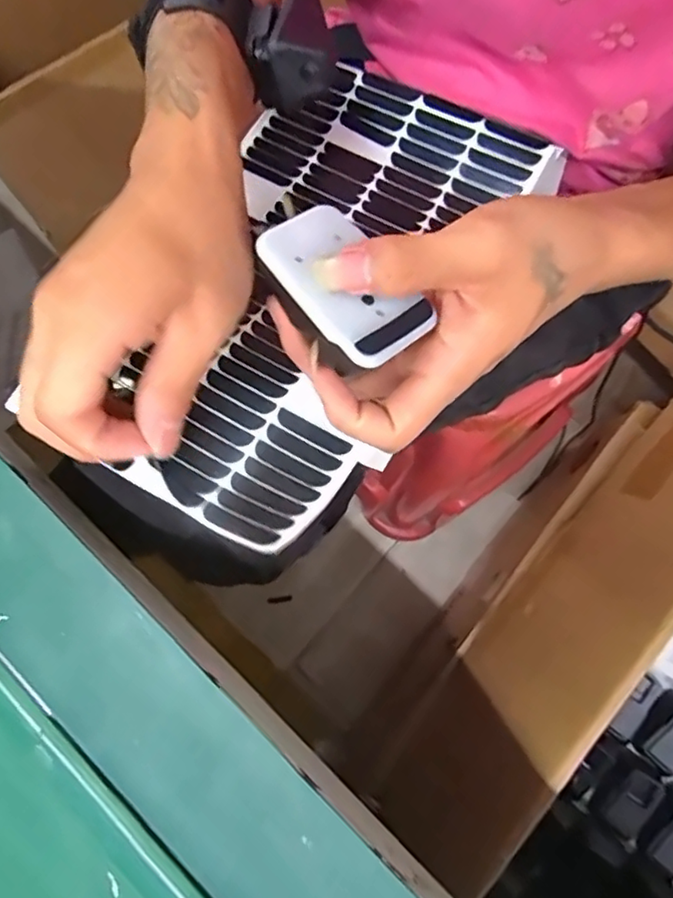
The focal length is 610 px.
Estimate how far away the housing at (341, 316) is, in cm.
23.8
